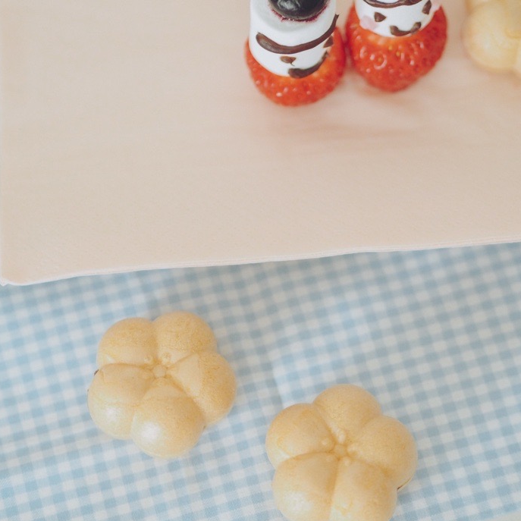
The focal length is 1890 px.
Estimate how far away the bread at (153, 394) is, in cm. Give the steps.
Opposite edges: (87, 389), (236, 388)
True size ≈ 4.8 cm
Size in the image = √((236 - 87)² + (389 - 388)²) = 149 px
Distance from the camera = focal length × true size / size in the image = 1890 × 4.8 / 149 = 60.9 cm
